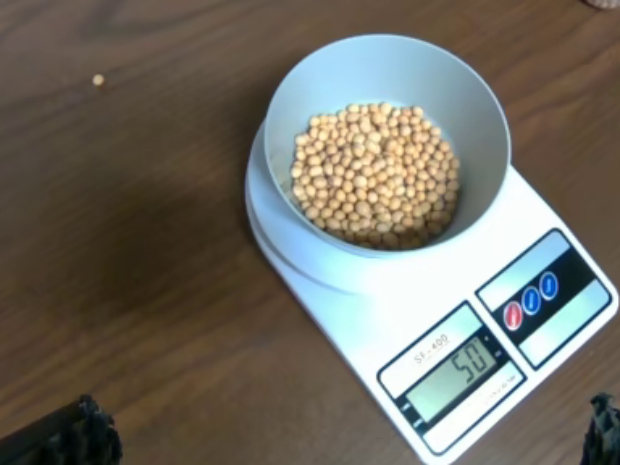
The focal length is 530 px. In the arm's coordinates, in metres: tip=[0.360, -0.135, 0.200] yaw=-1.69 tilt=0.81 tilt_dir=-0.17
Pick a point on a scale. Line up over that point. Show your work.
Scale: at (480, 341)
Spot straight below the gripper: (329, 441)
Error right in the image ~ 0.081 m
Error up in the image ~ 0.053 m
Image right, in the arm's axes = (cos(yaw), sin(yaw)) = (cos(-1.69), sin(-1.69)) = (-0.119, -0.993)
Image up, in the arm's axes = (-sin(yaw), cos(yaw)) = (0.993, -0.119)
Move = error right * image right + error up * image up = 0.081 * (-0.119, -0.993) + 0.053 * (0.993, -0.119) = (0.043, -0.087) m
Target = tip + move = (0.360, -0.135) + (0.043, -0.087) = (0.403, -0.222) m
Distance to move = sqrt(0.043**2 + (-0.087)**2) = 0.097 m
Lined up already (within 0.02 m)? 0.097 >= 0.02, so no
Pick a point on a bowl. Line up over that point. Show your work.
Bowl: at (480, 108)
Spot straight below the gripper: (329, 441)
Error right in the image ~ 0.072 m
Error up in the image ~ 0.163 m
Image right, in the arm's axes = (cos(yaw), sin(yaw)) = (cos(-1.69), sin(-1.69)) = (-0.119, -0.993)
Image up, in the arm's axes = (-sin(yaw), cos(yaw)) = (0.993, -0.119)
Move = error right * image right + error up * image up = 0.072 * (-0.119, -0.993) + 0.163 * (0.993, -0.119) = (0.153, -0.091) m
Target = tip + move = (0.360, -0.135) + (0.153, -0.091) = (0.513, -0.226) m
Distance to move = sqrt(0.153**2 + (-0.091)**2) = 0.178 m
Lined up already (within 0.02 m)? 0.178 >= 0.02, so no
